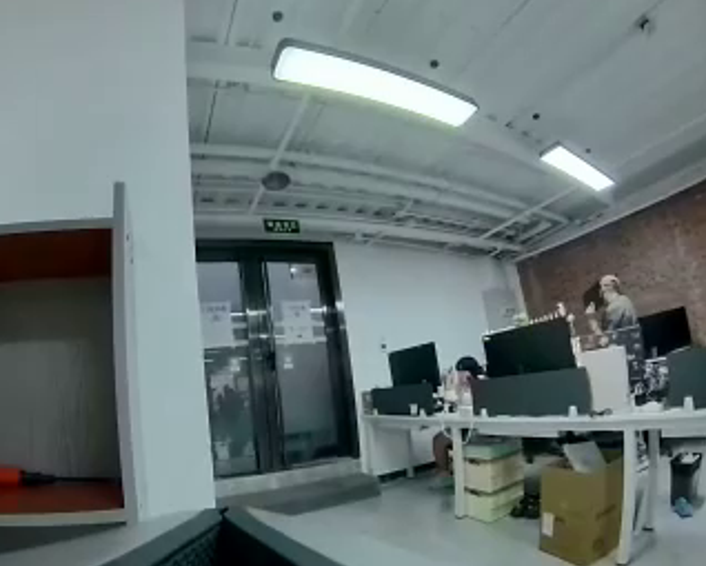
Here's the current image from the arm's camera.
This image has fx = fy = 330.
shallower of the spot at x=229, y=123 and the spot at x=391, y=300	The spot at x=229, y=123
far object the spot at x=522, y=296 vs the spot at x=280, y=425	The spot at x=522, y=296
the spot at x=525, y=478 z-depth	265 cm
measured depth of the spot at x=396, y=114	244 cm
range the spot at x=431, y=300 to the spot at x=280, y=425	235 cm
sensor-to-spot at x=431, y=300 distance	426 cm
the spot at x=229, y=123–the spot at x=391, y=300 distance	254 cm
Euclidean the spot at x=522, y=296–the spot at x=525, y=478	301 cm
